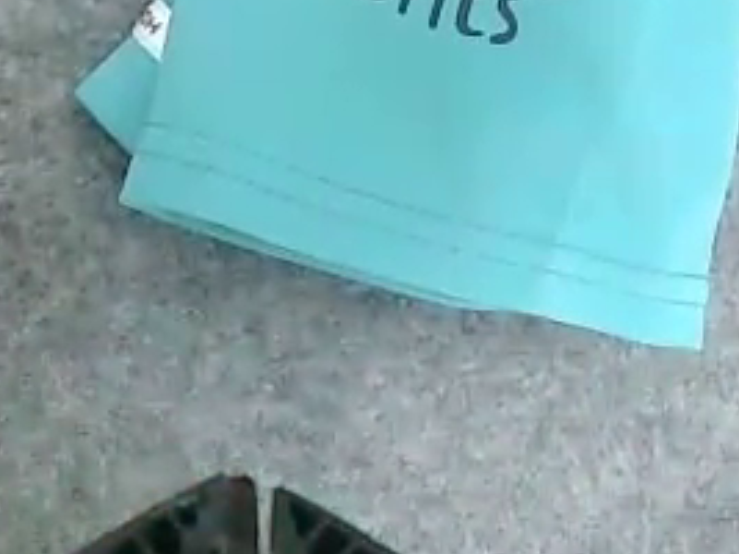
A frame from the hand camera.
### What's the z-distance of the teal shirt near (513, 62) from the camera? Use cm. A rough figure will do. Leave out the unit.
29

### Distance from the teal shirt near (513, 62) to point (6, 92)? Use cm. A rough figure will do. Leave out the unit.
11

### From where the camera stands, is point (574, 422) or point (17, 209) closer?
point (17, 209)

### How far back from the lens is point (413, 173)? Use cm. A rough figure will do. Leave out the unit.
28

